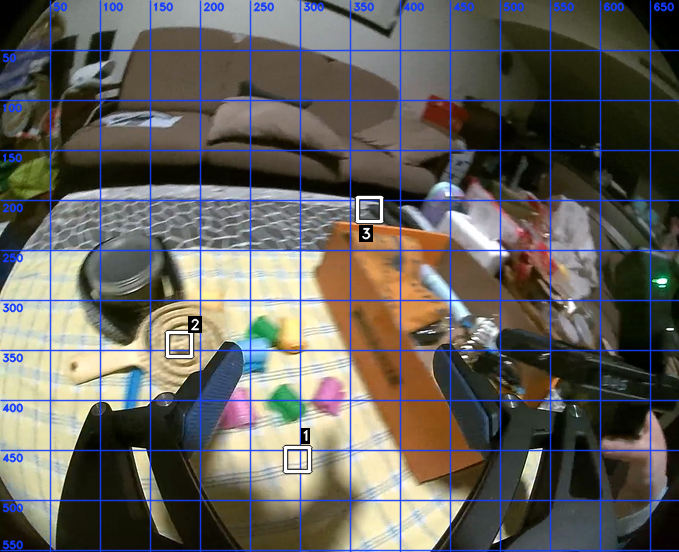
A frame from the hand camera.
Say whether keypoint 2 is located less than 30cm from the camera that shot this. yes
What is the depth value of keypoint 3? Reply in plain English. The camera sees keypoint 3 at a depth of 63.0cm.
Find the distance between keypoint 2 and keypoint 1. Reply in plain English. Keypoint 2 and keypoint 1 sit about 14.3cm from each other.
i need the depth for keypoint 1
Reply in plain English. The distance between the lens and keypoint 1 is 18.1cm.
